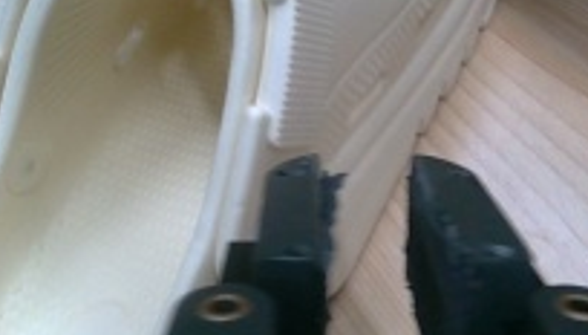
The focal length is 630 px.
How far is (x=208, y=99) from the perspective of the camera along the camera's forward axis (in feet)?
0.647

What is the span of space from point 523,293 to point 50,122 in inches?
5.73

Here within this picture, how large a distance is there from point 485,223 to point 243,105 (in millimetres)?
58

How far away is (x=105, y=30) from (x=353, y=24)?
71mm

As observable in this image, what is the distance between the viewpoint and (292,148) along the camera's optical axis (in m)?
0.134

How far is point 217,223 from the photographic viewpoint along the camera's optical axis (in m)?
0.124

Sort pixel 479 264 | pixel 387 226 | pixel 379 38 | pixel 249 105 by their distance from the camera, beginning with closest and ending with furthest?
pixel 479 264
pixel 249 105
pixel 379 38
pixel 387 226

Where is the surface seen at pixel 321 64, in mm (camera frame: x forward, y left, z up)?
(146, -7, 24)

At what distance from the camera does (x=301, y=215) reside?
0.285 feet

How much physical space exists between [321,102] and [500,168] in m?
0.068

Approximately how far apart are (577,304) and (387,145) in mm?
110

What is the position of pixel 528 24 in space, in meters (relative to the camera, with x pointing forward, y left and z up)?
(0.209, -0.079, 0.048)

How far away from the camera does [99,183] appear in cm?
19.4

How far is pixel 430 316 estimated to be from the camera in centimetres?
8.8

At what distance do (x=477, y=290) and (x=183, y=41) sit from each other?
0.142 metres

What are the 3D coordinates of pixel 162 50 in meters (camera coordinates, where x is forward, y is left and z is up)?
(0.194, 0.040, 0.036)

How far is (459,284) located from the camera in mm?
76

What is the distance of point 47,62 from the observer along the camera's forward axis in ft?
0.560

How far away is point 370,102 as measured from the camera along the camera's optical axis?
16.8 centimetres

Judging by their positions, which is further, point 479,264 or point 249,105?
point 249,105

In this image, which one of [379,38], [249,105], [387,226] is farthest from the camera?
[387,226]

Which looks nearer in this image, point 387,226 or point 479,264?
point 479,264

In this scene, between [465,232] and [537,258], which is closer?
[465,232]
